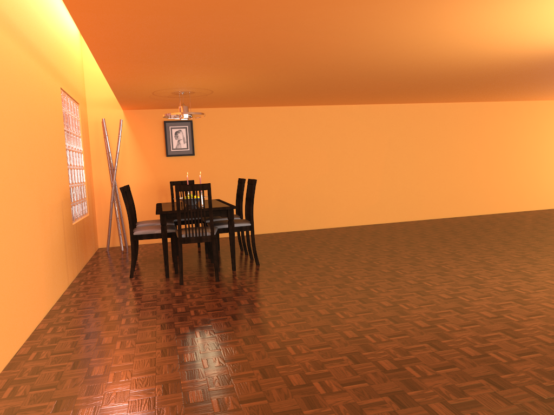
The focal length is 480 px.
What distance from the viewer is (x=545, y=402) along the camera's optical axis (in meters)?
1.73

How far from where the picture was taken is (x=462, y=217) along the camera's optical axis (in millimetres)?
7184

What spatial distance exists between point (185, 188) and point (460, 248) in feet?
9.12

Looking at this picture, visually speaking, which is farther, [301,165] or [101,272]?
[301,165]

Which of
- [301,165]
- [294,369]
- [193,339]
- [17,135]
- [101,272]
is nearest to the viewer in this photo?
[294,369]

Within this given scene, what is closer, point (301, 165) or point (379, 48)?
point (379, 48)

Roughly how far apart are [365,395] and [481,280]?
6.53 feet

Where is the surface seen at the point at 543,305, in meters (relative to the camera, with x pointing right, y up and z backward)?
(1.58, -0.58, -2.85)

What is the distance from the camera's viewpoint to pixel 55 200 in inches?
148

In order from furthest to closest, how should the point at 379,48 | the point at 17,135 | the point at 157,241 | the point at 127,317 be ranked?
the point at 157,241 > the point at 379,48 > the point at 127,317 > the point at 17,135

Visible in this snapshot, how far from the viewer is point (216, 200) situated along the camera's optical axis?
513 cm

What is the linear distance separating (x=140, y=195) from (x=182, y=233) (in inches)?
97.9

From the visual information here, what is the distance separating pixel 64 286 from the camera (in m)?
3.82

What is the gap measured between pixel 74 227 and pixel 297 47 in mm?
2662

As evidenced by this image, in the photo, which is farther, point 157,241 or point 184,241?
point 157,241

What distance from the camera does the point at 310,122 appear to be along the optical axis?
6607 millimetres

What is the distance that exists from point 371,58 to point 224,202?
6.35 ft

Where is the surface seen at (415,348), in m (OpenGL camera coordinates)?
(0.66, -0.67, -2.30)

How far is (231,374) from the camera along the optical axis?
6.94ft

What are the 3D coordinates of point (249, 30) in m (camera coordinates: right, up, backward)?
(-0.16, 1.05, -2.84)

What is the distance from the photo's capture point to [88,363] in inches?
91.6

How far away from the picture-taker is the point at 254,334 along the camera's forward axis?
261 cm

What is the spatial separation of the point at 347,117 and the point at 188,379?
17.2ft
